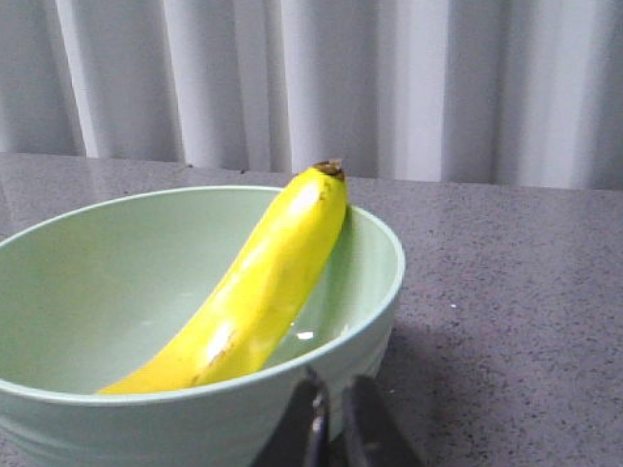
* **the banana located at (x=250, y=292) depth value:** 12.3 in
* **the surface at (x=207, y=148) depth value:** 29.2 in
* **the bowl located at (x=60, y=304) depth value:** 13.3 in
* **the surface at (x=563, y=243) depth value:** 20.1 in
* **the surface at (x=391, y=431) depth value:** 3.6 in
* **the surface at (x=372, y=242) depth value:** 12.5 in
